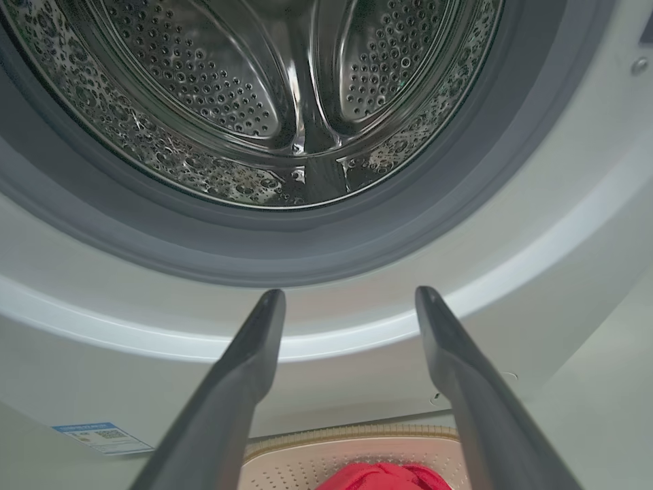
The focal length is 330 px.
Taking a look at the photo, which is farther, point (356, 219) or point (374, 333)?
point (374, 333)

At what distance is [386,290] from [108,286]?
195 millimetres

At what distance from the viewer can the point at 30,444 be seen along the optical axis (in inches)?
17.11

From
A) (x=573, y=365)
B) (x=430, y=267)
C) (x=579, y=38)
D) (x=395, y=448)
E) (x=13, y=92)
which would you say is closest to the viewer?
(x=579, y=38)

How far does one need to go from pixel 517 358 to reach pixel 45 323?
39.8 cm

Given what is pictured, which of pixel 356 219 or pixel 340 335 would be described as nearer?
pixel 356 219

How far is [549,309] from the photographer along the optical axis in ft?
0.87

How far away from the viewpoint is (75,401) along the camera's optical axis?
293 mm

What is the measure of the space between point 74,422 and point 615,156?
19.44 inches

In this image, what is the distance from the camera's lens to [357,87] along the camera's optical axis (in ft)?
1.50

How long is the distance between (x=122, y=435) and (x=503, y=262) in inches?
16.41

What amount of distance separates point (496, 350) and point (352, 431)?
155 mm

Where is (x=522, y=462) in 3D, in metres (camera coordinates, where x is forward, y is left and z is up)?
(0.051, -0.032, -0.035)

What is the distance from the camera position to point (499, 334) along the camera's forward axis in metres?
0.29

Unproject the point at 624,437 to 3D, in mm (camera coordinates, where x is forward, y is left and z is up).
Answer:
(396, -388, -252)

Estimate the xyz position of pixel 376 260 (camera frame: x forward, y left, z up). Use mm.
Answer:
(229, -35, -12)

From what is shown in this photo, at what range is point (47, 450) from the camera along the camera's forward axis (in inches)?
16.86

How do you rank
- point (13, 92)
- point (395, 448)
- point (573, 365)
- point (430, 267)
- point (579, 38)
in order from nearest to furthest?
point (579, 38) < point (13, 92) < point (430, 267) < point (395, 448) < point (573, 365)

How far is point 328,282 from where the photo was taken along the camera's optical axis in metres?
0.24

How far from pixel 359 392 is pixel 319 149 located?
344mm

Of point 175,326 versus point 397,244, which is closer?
point 397,244

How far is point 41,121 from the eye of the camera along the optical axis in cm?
18.6

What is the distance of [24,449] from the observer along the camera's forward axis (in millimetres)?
431
